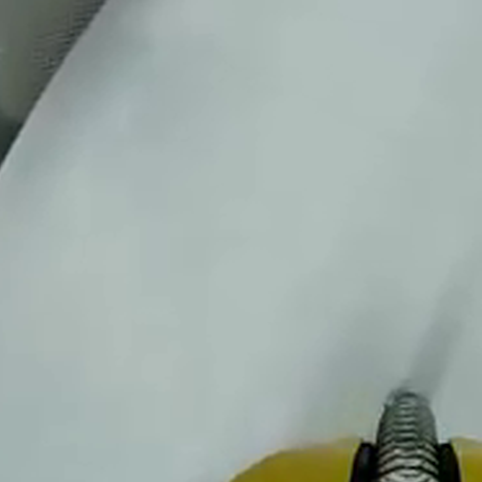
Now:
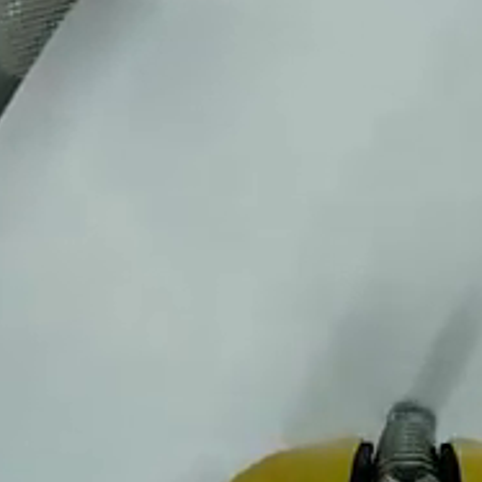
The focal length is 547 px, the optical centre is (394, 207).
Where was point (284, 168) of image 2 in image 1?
[276, 191]
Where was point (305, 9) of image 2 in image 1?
[288, 44]
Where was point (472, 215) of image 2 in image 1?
[451, 224]
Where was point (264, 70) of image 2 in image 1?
[253, 102]
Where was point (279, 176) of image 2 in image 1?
[272, 198]
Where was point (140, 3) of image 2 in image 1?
[134, 43]
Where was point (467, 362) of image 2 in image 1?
[454, 359]
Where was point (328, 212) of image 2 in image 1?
[319, 229]
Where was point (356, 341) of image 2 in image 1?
[351, 346]
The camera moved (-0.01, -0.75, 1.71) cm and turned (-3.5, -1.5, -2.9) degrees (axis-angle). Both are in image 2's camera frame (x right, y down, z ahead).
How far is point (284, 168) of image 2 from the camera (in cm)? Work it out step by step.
Same point in image 1: (276, 191)
Lens distortion: small
Corrected for the turn = (276, 191) rotated by (3.5, 1.5, 2.9) degrees = (292, 152)
Shift in y = 152 - 168 = -16 px
Pixels from centre = 152 - 207 = -55 px
Depth = (focal length × move down - pixels from centre × move ahead) / shift = (547 × (-0.75) - (-55) × 1.71) / (-16) = (-410.25 - (-94.05)) / (-16) = -316.2 / (-16) = 19.8 cm
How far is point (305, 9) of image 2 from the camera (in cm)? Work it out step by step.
Same point in image 1: (288, 44)
Lens distortion: too large to triangulate
Depth by eye ≈ 21.7 cm
